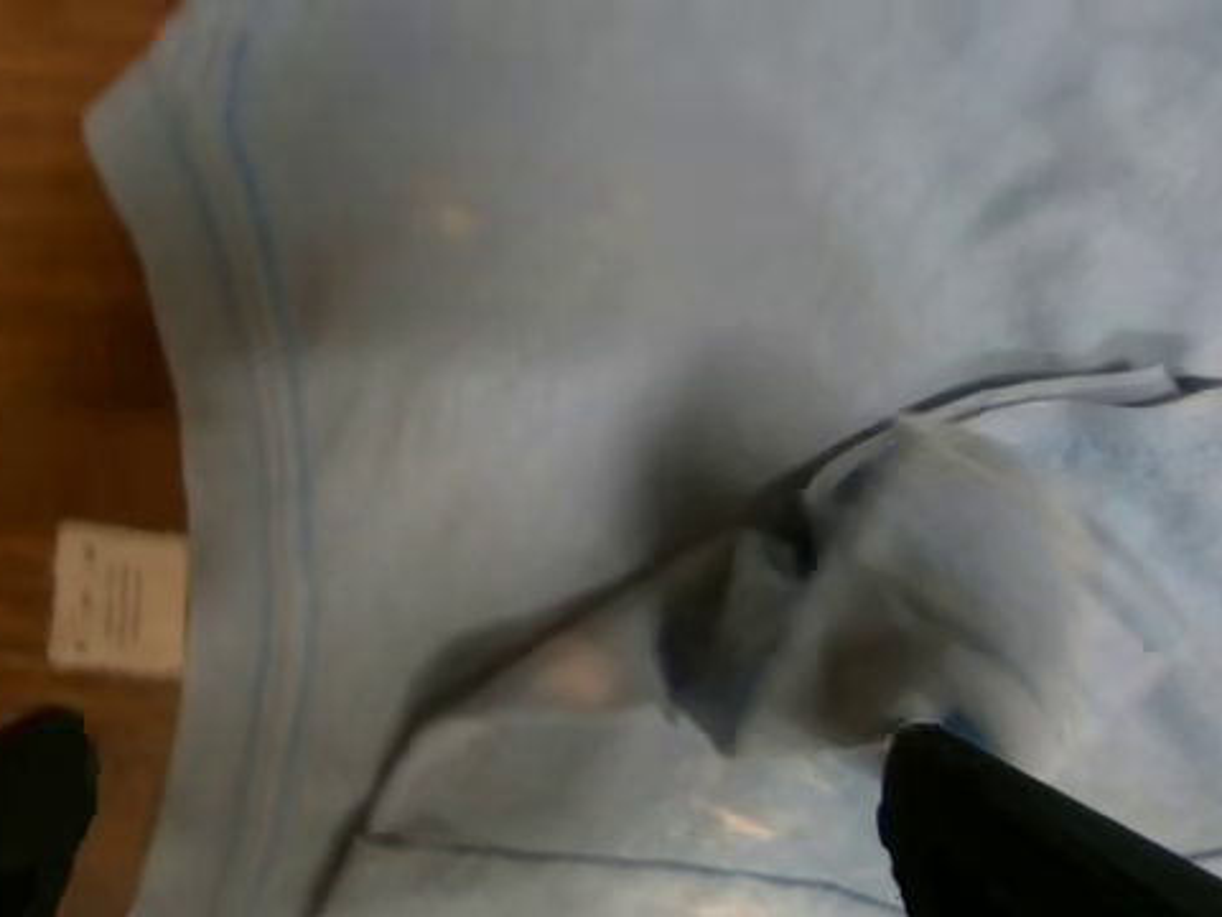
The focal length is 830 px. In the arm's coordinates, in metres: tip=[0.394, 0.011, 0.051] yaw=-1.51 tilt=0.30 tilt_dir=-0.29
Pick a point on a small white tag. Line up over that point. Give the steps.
Small white tag: pixel (120, 564)
Spot straight below the gripper: (456, 589)
Offset right in the picture: about -0.060 m
Offset up in the picture: about 0.006 m
Picture right, in the arm's axes = (cos(yaw), sin(yaw)) = (cos(-1.51), sin(-1.51)) = (0.061, -0.998)
Picture up, in the arm's axes = (-sin(yaw), cos(yaw)) = (0.998, 0.061)
Move = offset right * picture right + offset up * picture up = -0.060 * (0.061, -0.998) + 0.006 * (0.998, 0.061) = (0.002, 0.060) m
Goal = tip + move = (0.394, 0.011) + (0.002, 0.060) = (0.396, 0.071) m
Distance to move = sqrt(0.002^2 + 0.060^2) = 0.060 m
Lined up to begin with (within 0.02 m)? 0.060 >= 0.02, so no
